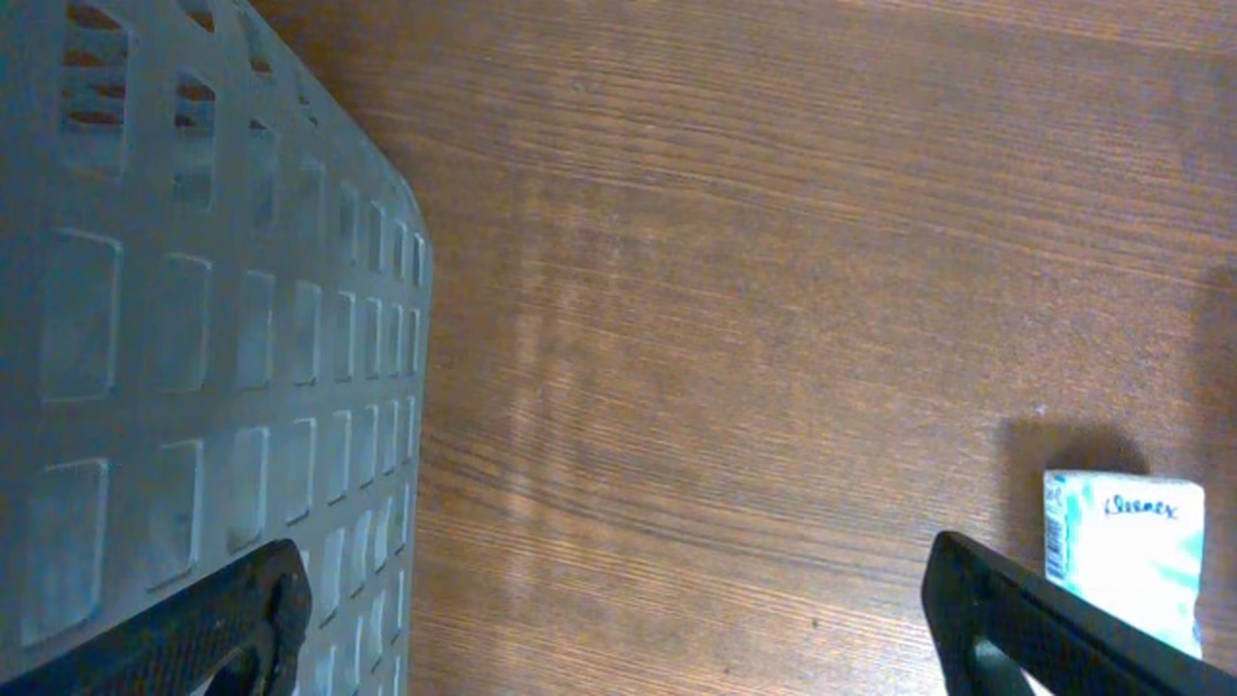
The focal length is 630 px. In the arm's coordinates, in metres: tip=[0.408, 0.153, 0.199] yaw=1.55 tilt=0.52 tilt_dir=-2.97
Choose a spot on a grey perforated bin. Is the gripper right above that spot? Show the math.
Grey perforated bin: pixel (217, 258)
Where the gripper would land: (665, 442)
Gap right in the picture ≈ -0.088 m
Gap up in the picture ≈ 0.055 m
Picture right, in the arm's axes = (cos(yaw), sin(yaw)) = (cos(1.55), sin(1.55)) = (0.021, 1.000)
Picture up, in the arm's axes = (-sin(yaw), cos(yaw)) = (-1.000, 0.021)
Move = gap right × picture right + gap up × picture up = -0.088 × (0.021, 1.000) + 0.055 × (-1.000, 0.021) = (-0.057, -0.087) m
Goal = tip + move = (0.408, 0.153) + (-0.057, -0.087) = (0.351, 0.066) m
Distance to move = √((-0.057)² + (-0.087)²) = 0.104 m
Lined up (within 0.02 m)? 0.104 ≥ 0.02, so no
